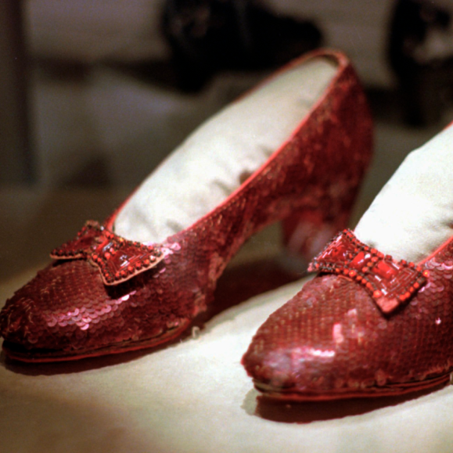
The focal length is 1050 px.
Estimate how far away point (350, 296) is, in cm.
40.0
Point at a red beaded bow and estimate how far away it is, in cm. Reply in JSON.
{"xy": [371, 270], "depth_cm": 40.5}
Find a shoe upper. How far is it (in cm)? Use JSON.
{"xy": [449, 293], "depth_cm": 40.7}
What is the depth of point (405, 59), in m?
0.556
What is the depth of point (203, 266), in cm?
45.8
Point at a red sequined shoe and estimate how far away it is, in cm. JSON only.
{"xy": [203, 216], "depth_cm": 45.8}
